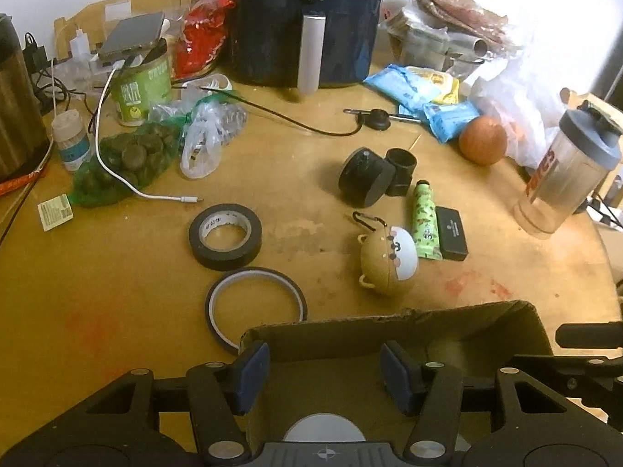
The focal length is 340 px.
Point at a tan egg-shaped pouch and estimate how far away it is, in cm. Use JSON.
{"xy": [388, 261], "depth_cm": 27.5}
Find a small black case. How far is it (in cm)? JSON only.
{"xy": [451, 239], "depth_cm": 33.6}
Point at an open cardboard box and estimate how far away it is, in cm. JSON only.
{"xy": [375, 327], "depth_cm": 22.5}
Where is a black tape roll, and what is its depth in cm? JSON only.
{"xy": [224, 236], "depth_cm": 30.2}
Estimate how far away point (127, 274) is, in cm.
26.2
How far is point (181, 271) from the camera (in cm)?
27.4
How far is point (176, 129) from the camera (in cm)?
34.1
